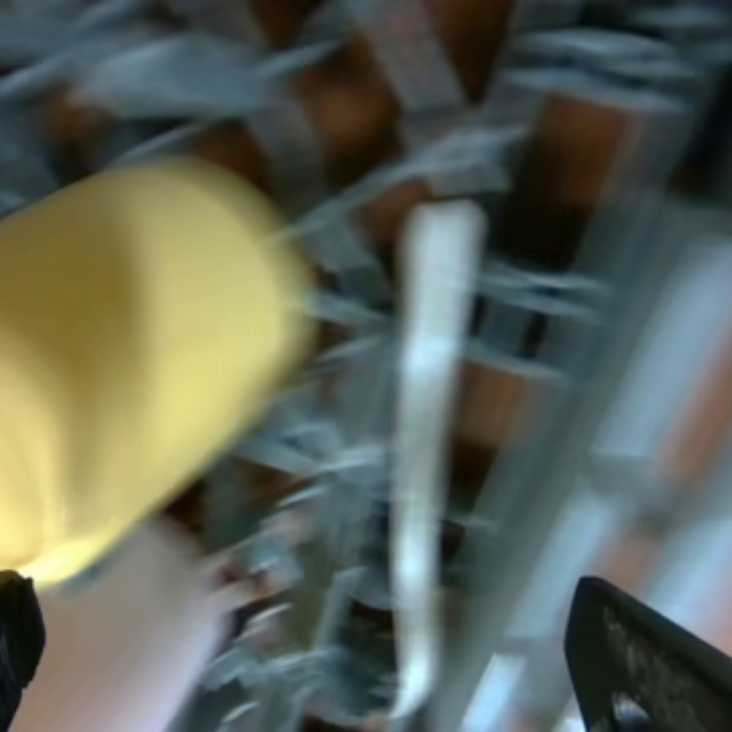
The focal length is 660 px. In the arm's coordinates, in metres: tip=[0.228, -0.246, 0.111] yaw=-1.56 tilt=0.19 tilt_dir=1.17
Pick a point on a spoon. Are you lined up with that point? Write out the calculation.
Spoon: at (436, 407)
Where the gripper would land: (361, 356)
Error right in the image: about 0.023 m
Error up in the image: about -0.015 m
Image right, in the arm's axes = (cos(yaw), sin(yaw)) = (cos(-1.56), sin(-1.56)) = (0.011, -1.000)
Image up, in the arm's axes = (-sin(yaw), cos(yaw)) = (1.000, 0.011)
Move = error right * image right + error up * image up = 0.023 * (0.011, -1.000) + (-0.015) * (1.000, 0.011) = (-0.015, -0.023) m
Target = tip + move = (0.228, -0.246) + (-0.015, -0.023) = (0.213, -0.269) m
Length of the move = sqrt((-0.015)^2 + (-0.023)^2) = 0.027 m
Lined up (within 0.02 m)? 0.027 >= 0.02, so no
